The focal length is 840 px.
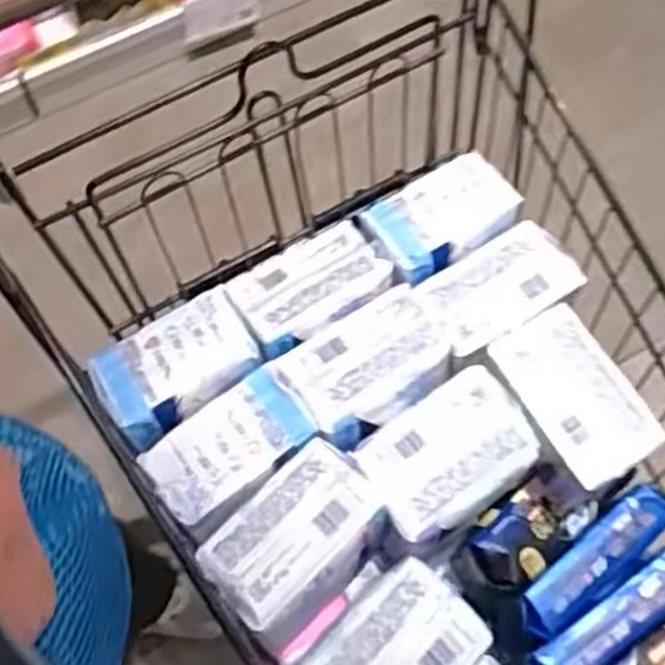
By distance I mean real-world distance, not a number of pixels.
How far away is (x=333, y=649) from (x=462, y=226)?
33.9cm

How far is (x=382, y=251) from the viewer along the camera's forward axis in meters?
0.71

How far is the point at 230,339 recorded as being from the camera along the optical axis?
67.1 centimetres

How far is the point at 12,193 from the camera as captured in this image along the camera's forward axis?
546 millimetres

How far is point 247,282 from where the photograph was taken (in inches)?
27.76

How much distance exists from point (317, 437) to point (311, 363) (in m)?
0.06

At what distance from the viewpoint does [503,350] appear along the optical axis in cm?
66.9

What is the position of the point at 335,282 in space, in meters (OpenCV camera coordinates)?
(0.002, -0.043, 0.694)

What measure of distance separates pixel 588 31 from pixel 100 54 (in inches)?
47.86

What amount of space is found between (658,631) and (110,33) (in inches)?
49.86

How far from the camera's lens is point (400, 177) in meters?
0.75

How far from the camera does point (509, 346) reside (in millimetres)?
667

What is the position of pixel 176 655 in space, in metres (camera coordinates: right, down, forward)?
(-0.230, 0.462, 1.288)

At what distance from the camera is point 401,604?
0.60m

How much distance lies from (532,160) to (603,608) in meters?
0.35

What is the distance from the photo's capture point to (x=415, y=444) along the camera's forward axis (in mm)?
646

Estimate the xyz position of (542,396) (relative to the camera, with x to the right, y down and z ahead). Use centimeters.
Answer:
(15.6, 4.4, 65.3)

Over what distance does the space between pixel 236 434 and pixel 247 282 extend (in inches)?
5.23
